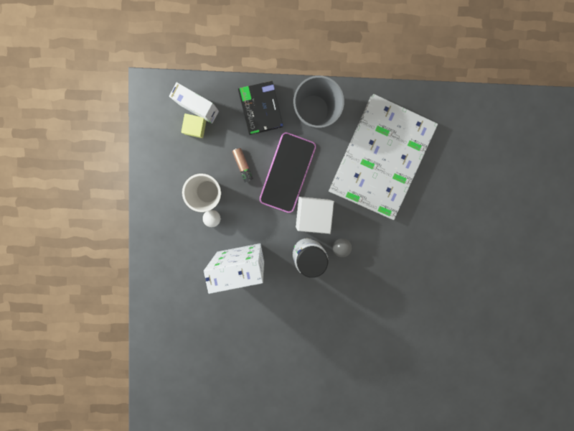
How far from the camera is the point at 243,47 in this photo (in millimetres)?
1469

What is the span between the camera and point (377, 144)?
794mm

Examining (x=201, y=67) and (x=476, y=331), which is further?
(x=201, y=67)

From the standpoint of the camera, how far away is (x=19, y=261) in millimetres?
1502

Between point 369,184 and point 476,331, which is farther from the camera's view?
point 476,331

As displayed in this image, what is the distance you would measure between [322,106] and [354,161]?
0.124 m

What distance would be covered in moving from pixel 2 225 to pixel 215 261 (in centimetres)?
119.0

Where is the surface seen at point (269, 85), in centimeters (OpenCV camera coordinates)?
(-3.3, -24.1, 76.6)

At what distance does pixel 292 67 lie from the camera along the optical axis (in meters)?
1.483

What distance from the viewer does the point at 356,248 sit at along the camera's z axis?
0.830 meters

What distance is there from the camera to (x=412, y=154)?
2.620ft

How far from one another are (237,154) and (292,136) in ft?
0.364

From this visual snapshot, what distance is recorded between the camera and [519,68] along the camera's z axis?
4.982 ft

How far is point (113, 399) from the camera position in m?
1.563

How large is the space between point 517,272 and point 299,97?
57.1cm

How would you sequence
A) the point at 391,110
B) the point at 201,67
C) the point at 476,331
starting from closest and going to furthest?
1. the point at 391,110
2. the point at 476,331
3. the point at 201,67

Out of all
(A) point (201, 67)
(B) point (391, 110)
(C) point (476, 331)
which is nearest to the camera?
(B) point (391, 110)

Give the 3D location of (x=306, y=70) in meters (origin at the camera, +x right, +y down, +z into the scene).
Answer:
(0.069, -0.522, 1.486)

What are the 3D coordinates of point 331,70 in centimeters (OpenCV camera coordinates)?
(16.2, -52.4, 149.0)

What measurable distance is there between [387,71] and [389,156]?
0.829 m

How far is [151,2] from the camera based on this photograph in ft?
4.733

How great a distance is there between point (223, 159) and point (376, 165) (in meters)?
0.298

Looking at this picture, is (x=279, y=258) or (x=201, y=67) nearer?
(x=279, y=258)
